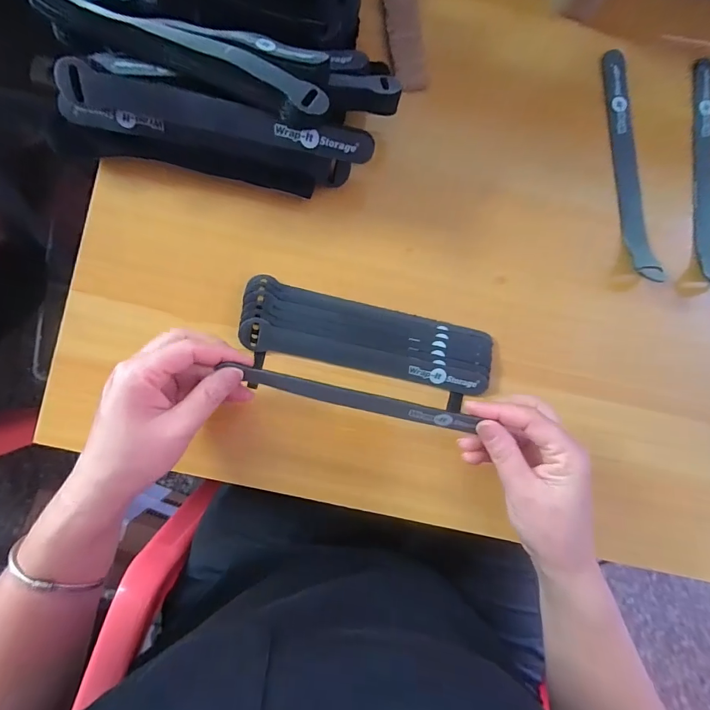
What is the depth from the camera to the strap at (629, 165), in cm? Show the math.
Opposite edges: (604, 53), (647, 279)
Physical size across the view ~ 19.1 cm
Size in the image = sqrt((647 - 604)**2 + (279 - 53)**2) = 230 px
Focal length ~ 390 px
Distance = focal length * physical size / size in the image = 390 * 19.1 / 230 = 32.4 cm
